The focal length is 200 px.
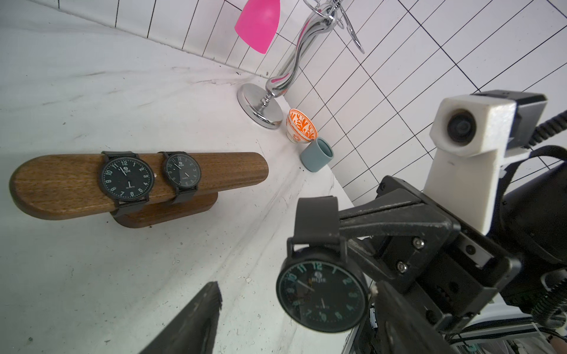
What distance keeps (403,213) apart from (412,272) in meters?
0.041

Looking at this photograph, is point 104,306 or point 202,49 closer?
point 104,306

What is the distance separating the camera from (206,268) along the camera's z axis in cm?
27.1

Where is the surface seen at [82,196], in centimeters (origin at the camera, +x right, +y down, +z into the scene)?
(-17.1, 1.4, 16.1)

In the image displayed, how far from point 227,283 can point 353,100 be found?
2.130 ft

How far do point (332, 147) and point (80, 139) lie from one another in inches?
26.31

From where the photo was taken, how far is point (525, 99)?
0.363 feet

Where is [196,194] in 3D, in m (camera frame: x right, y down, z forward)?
(-0.119, 0.019, 0.244)

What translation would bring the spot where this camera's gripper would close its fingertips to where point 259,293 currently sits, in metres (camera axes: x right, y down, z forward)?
(-0.052, 0.115, 0.207)

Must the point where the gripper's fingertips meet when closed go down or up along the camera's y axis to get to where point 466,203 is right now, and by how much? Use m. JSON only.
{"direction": "up", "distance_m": 0.034}

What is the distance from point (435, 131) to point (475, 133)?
2.3 cm

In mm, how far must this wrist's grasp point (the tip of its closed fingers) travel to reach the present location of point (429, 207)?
108

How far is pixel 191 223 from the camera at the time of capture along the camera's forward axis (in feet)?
0.948

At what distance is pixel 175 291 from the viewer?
0.236m

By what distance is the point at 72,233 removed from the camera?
0.669ft

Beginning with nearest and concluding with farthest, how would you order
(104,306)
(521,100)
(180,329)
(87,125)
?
(180,329)
(521,100)
(104,306)
(87,125)

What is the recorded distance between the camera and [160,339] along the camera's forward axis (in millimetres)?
62

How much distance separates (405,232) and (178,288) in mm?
256

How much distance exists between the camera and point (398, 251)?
143 mm

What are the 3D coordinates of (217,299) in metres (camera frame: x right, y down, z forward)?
(-0.036, 0.054, 0.094)

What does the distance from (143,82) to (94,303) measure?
0.333 meters

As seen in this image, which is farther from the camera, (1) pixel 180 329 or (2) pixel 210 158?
(2) pixel 210 158

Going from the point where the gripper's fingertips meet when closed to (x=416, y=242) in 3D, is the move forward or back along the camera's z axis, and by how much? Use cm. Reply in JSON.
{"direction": "forward", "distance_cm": 3.8}

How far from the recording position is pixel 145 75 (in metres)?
0.370

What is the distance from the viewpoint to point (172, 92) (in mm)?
397

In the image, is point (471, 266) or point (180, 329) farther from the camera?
point (471, 266)

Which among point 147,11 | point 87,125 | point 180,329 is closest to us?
point 180,329
